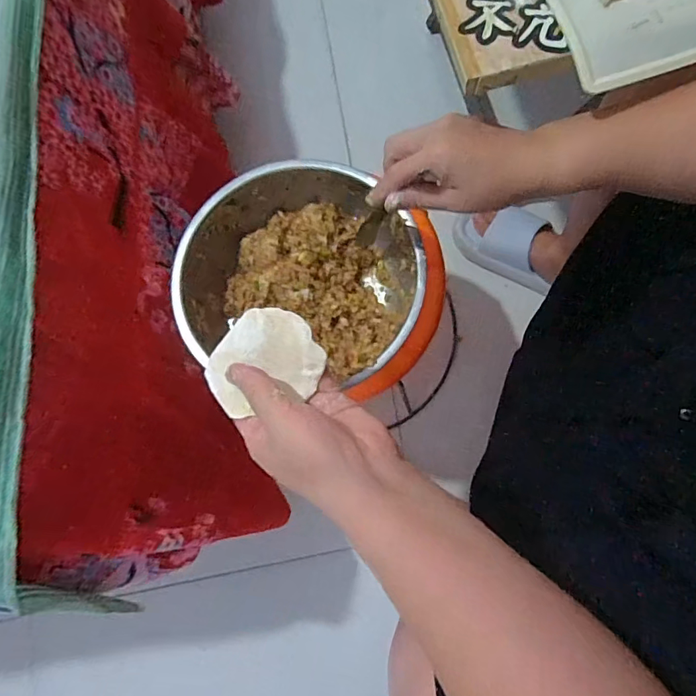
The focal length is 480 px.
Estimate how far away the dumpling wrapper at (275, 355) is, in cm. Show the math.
Edges: (205, 366), (326, 366)
Physical span: about 8.1 cm
Apparent span = 326 - 205 = 121 px
Depth = focal length * physical span / apparent span = 480 * 8.1 / 121 = 32.1 cm
